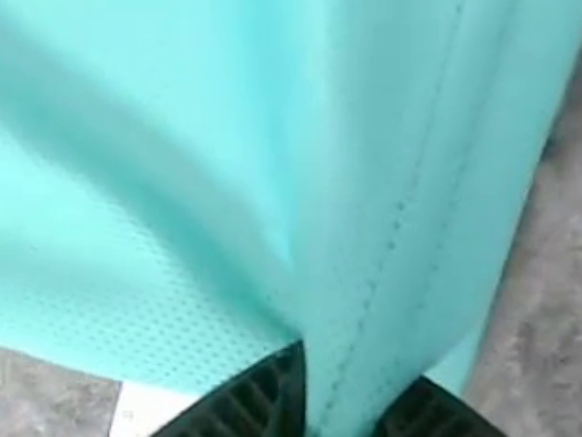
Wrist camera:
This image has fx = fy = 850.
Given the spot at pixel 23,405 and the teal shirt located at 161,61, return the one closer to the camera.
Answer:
The teal shirt located at 161,61
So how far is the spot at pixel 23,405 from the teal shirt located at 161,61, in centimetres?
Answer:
10.4 centimetres
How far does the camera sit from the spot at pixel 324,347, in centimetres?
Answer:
12.8 centimetres
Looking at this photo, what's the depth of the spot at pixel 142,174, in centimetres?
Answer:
15.7 centimetres
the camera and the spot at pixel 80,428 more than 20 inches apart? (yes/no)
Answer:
No
